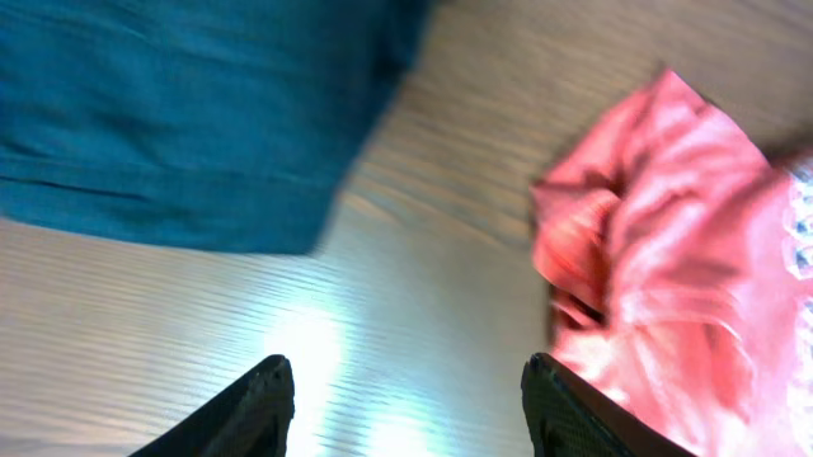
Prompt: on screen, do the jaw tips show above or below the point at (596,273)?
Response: below

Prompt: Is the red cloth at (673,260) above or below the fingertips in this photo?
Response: above

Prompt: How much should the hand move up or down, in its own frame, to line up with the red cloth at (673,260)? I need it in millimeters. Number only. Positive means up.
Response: -56

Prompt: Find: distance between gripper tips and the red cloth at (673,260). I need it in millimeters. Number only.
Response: 226

